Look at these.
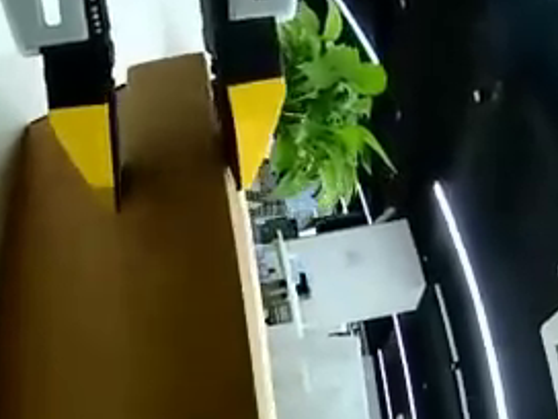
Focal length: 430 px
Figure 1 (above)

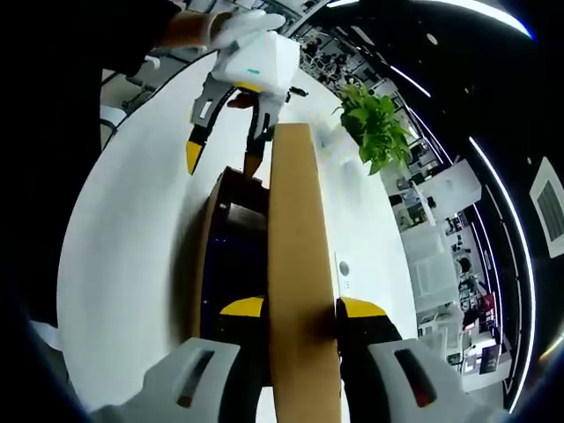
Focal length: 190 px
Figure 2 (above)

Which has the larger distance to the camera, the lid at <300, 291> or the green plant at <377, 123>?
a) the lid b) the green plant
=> b
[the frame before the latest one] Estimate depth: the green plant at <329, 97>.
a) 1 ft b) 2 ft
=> b
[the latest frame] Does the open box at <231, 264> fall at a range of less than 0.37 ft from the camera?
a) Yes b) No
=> b
